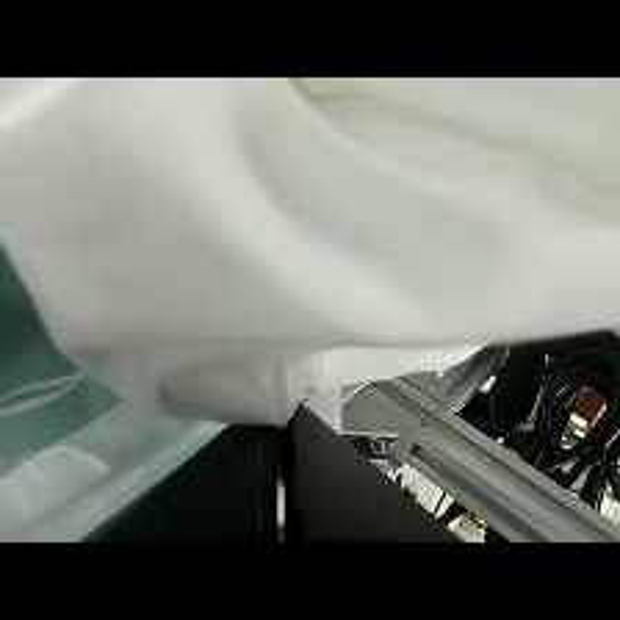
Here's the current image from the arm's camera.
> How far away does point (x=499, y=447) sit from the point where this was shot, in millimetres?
256
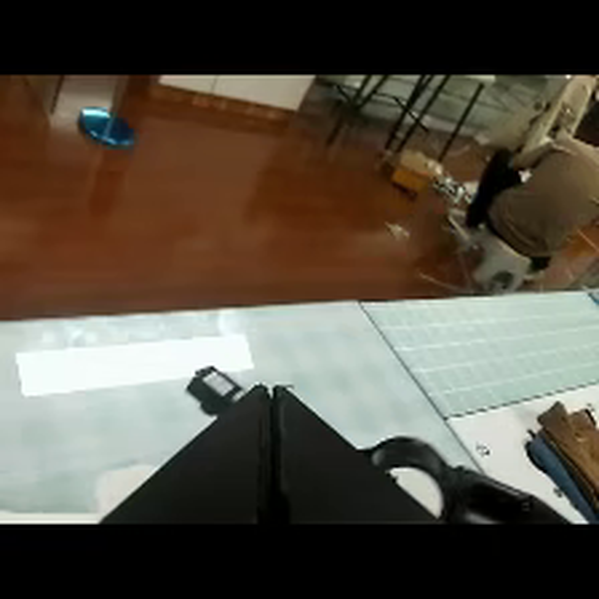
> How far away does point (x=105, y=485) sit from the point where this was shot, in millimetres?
682
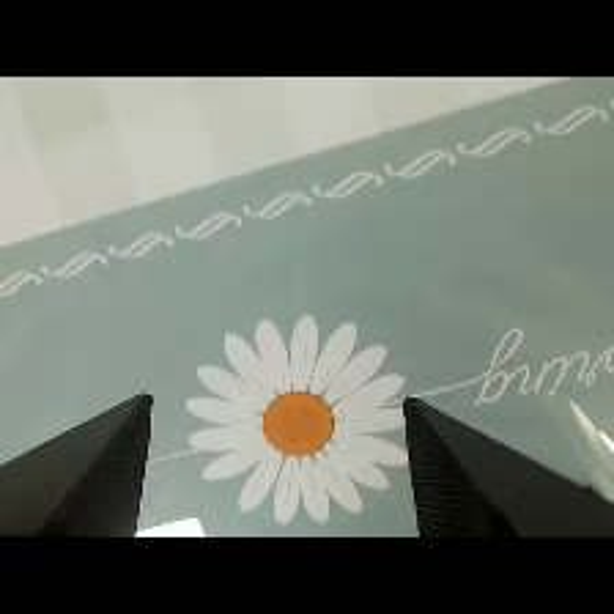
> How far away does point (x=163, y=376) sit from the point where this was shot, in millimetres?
349
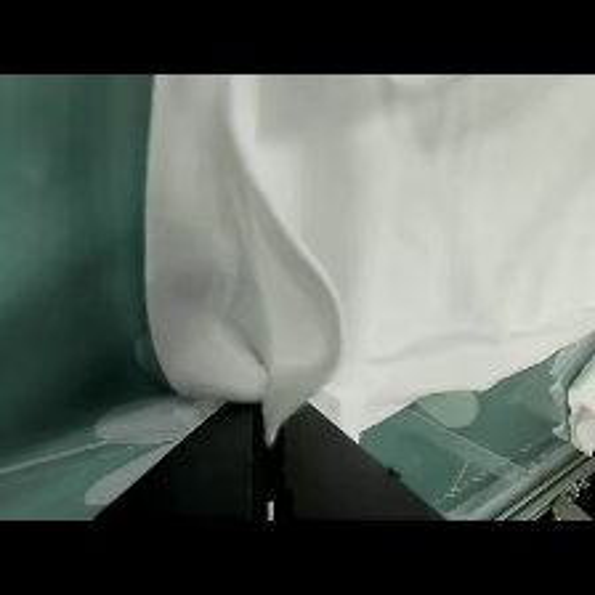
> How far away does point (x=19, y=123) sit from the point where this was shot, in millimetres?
99
